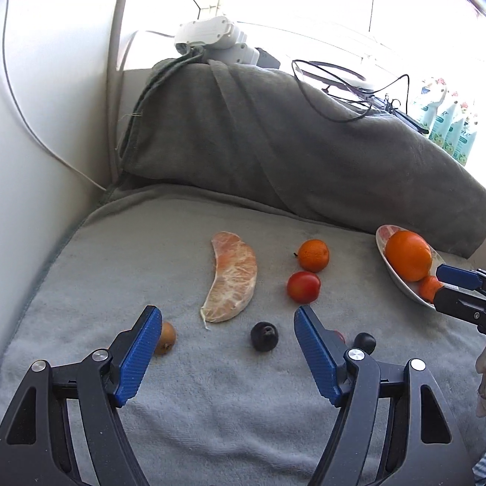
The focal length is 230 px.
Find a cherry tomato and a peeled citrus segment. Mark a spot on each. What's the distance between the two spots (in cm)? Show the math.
Cherry tomato: at (304, 286), depth ≈ 20.5 cm
Peeled citrus segment: at (231, 292), depth ≈ 19.3 cm
Gap in the image plane ≈ 6.8 cm
Depth gap = 20.5 − 19.3 = 1.2 cm
Straight-line distance = √(gap in the image plane² + depth gap²) = √(6.8² + 1.2²) = 6.9 cm
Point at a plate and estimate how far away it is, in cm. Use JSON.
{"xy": [385, 231], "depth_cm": 30.0}
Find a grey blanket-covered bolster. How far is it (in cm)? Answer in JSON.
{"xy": [237, 130], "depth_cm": 26.0}
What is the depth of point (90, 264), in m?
0.206
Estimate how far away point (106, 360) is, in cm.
6.8
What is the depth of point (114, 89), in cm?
23.5
